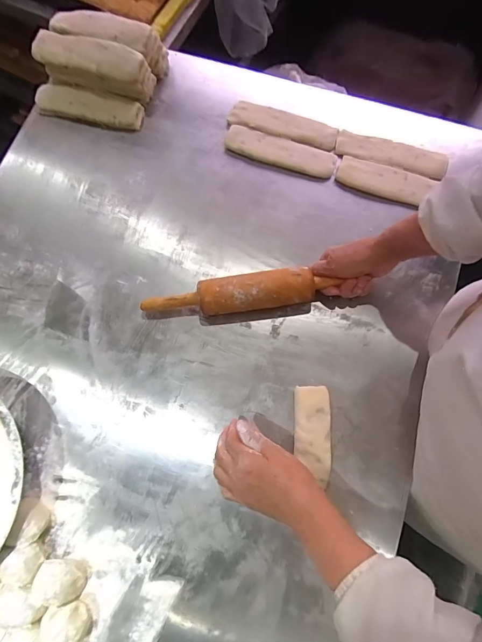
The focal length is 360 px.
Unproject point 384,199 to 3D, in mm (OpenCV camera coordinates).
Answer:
(242, -205, 605)

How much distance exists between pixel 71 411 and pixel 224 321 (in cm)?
26.1

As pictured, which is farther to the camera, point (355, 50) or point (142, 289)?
point (355, 50)

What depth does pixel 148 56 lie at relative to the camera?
0.633 m

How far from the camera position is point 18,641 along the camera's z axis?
42.4 cm

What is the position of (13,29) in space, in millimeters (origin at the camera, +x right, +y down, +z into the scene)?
(-697, -895, 1104)

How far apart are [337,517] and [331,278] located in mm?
309

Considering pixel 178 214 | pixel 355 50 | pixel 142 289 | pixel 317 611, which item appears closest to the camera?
pixel 317 611

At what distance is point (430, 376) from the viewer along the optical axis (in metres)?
0.426

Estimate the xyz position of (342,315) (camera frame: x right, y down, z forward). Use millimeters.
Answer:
(158, -9, 556)

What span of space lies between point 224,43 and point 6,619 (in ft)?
3.830

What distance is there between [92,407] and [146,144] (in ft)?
1.523

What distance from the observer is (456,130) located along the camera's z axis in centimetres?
64.9

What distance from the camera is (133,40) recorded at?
0.614 metres

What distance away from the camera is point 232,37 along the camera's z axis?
0.883 meters

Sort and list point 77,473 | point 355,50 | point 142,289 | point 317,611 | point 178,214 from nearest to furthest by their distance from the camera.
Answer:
1. point 317,611
2. point 77,473
3. point 142,289
4. point 178,214
5. point 355,50

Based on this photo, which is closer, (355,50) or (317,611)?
(317,611)

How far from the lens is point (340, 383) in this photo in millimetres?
531

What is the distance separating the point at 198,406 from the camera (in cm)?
52.9

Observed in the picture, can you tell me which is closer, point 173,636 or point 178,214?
point 173,636

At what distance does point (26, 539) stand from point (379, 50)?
5.059 ft

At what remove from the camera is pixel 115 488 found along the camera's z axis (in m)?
0.505

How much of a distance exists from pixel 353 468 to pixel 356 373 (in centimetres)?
13.3
